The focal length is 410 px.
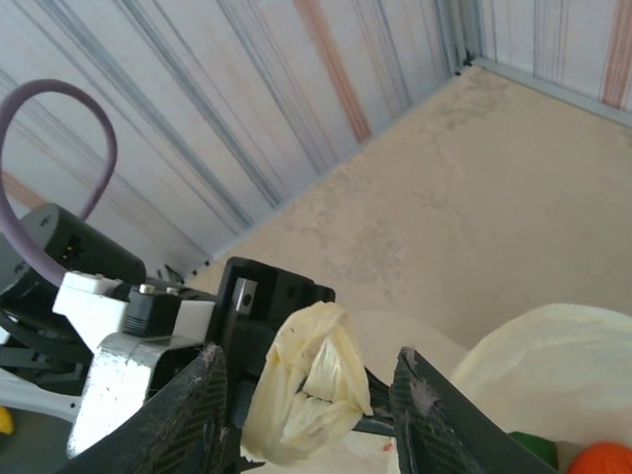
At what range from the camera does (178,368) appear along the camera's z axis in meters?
0.145

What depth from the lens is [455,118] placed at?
71.1 centimetres

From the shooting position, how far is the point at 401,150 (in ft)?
2.359

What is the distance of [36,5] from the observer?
1.596 ft

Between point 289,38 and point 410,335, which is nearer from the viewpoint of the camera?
point 410,335

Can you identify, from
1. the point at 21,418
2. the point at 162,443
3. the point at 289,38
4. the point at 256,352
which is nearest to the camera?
the point at 162,443

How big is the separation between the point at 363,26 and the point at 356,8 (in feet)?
0.111

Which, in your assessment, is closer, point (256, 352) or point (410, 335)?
point (256, 352)

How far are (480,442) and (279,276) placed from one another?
149mm

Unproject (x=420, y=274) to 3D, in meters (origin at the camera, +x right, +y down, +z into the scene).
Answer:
(0.144, 0.052, 0.571)

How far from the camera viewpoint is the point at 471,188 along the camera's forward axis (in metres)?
0.618

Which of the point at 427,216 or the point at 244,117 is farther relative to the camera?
the point at 244,117

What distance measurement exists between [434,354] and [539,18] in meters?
0.538

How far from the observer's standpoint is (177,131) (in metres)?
0.659

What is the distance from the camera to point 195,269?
2.763 feet

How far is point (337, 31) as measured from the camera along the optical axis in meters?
0.682

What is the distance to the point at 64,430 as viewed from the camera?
0.658m

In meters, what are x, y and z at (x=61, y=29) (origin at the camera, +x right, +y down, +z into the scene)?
(-0.326, -0.266, 0.511)

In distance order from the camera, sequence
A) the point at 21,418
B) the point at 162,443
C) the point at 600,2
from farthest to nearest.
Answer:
the point at 21,418 → the point at 600,2 → the point at 162,443

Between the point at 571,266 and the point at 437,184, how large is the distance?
222 mm

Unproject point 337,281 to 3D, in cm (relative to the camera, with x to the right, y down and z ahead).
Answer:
(3.3, 6.7, 62.0)

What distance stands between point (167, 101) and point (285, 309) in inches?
20.92

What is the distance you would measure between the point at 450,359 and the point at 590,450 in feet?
0.514
